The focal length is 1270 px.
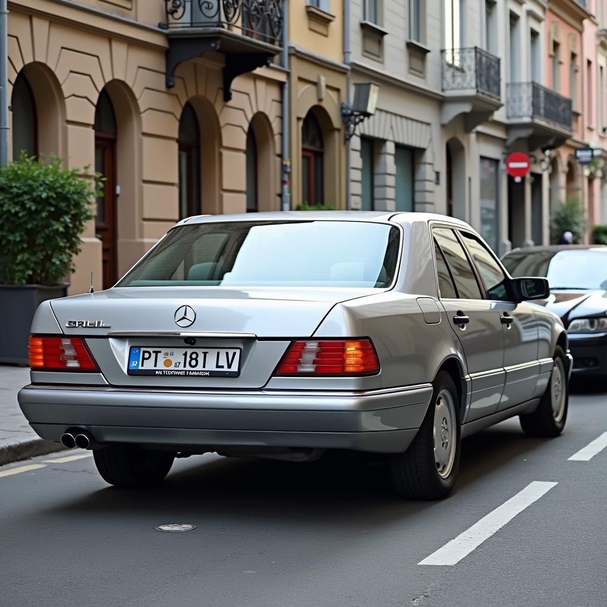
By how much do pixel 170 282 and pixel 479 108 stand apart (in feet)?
81.7

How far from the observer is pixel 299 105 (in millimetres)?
22469

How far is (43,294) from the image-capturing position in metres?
13.6

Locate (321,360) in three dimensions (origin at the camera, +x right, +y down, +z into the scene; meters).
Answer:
(0.08, 0.26, 5.77)

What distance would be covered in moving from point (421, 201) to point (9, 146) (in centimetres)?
1541

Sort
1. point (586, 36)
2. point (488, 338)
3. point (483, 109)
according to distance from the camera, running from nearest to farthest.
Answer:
point (488, 338) < point (483, 109) < point (586, 36)

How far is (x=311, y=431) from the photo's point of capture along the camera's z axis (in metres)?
5.73

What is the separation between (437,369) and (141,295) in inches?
61.4

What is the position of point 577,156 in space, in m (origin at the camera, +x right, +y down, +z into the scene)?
(8.84, -4.76, 40.88)

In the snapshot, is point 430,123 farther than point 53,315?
Yes

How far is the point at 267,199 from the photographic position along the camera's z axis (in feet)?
71.5

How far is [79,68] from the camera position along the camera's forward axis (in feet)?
53.7

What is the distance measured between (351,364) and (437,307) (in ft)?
3.63

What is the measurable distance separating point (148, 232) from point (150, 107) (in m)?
1.76

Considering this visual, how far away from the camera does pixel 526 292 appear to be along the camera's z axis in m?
8.12

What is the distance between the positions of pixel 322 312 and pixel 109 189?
12347 millimetres

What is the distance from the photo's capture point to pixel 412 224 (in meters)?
6.93

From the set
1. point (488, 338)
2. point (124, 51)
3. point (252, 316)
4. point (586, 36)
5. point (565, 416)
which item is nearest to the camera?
point (252, 316)

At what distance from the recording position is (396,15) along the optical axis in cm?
2672

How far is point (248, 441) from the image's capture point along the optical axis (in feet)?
19.1

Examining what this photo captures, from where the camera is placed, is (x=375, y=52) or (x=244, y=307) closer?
(x=244, y=307)

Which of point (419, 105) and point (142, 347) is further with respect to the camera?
point (419, 105)

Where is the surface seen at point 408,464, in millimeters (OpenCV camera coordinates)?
(532, 818, 6430)
